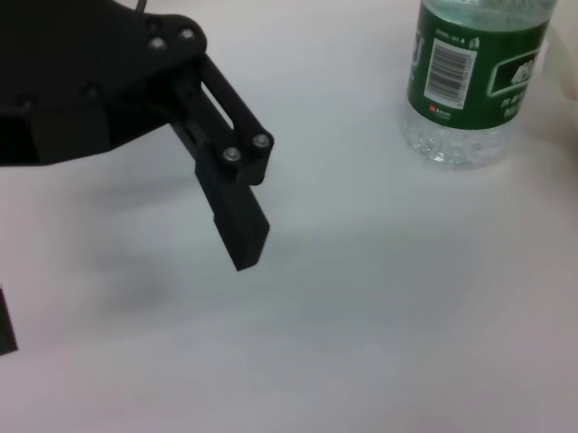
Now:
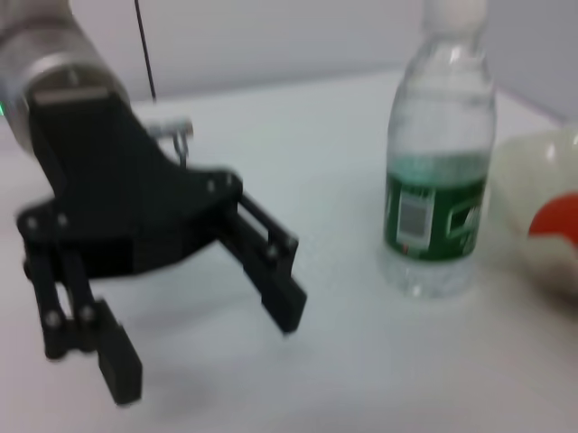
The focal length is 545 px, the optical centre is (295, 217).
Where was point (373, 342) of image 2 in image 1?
[383, 216]
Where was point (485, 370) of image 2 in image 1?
[509, 255]
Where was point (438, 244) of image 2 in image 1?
[474, 106]
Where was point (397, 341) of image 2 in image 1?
[412, 217]
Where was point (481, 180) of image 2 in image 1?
[540, 28]
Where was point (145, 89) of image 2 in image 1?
out of view
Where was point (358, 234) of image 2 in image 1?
[379, 86]
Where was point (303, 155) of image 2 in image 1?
out of view
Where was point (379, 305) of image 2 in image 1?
[395, 174]
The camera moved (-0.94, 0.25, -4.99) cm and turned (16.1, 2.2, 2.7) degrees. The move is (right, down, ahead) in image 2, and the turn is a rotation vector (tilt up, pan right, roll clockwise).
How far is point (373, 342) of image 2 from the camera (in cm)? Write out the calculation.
Match in image 1: (383, 216)
Lens distortion: small
Corrected for the turn = (383, 216) rotated by (-16.1, -2.2, -2.7) degrees = (368, 369)
Parallax in y = 369 - 342 = 27 px
Pixels from centre = 369 - 217 = 152 px
Depth = (focal length * move down - pixels from centre * move ahead) / parallax = (545 * 0.25 - 152 * (-4.99)) / 27 = (136.25 - (-758.48)) / 27 = 894.73 / 27 = 33.1 cm
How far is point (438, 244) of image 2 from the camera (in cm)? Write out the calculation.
Match in image 1: (474, 106)
Lens distortion: small
Corrected for the turn = (474, 106) rotated by (-16.1, -2.2, -2.7) degrees = (446, 254)
Parallax in y = 254 - 244 = 10 px
Pixels from centre = 254 - 217 = 37 px
Depth = (focal length * move down - pixels from centre * move ahead) / parallax = (545 * 0.25 - 37 * (-4.99)) / 10 = (136.25 - (-184.63)) / 10 = 320.88 / 10 = 32.1 cm
